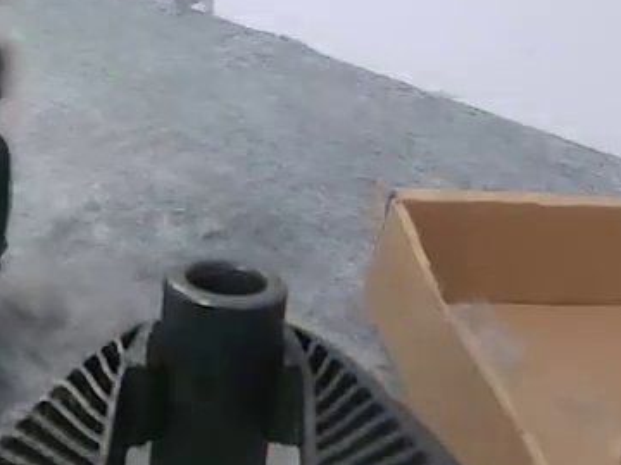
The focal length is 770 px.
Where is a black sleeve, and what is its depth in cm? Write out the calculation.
Pixel: (218, 403)
Edges: (150, 380), (285, 397)
Size in pixels = sqrt((285 - 150)^2 + (397 - 380)^2) = 136 px
True size: about 2.0 cm
Distance from the camera = focal length * true size / size in pixels = 770 * 2.0 / 136 = 11.3 cm
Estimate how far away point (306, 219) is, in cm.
29.3
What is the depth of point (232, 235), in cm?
27.6
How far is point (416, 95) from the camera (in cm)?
42.5
